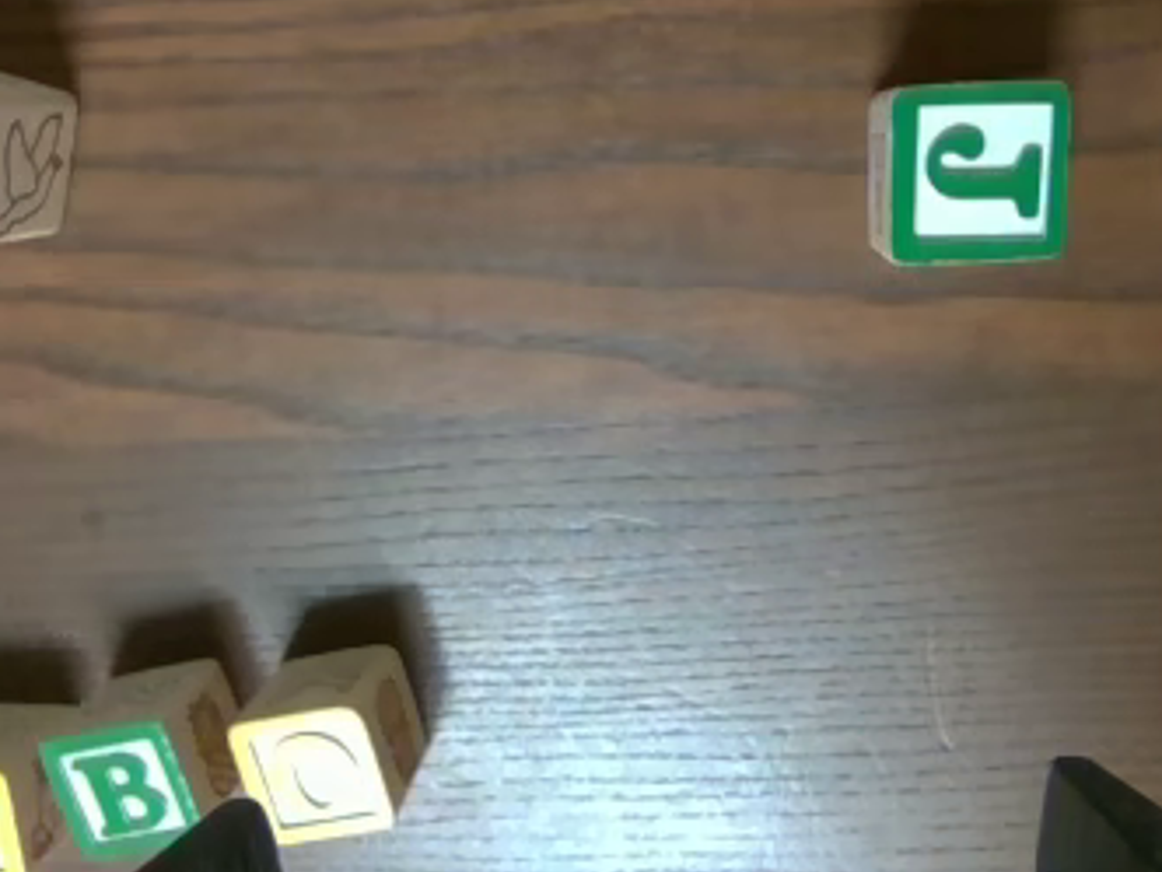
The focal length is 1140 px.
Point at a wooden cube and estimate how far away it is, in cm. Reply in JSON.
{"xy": [327, 737], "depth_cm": 23.5}
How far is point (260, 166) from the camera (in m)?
0.235
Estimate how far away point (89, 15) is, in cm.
22.9
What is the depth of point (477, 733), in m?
0.267
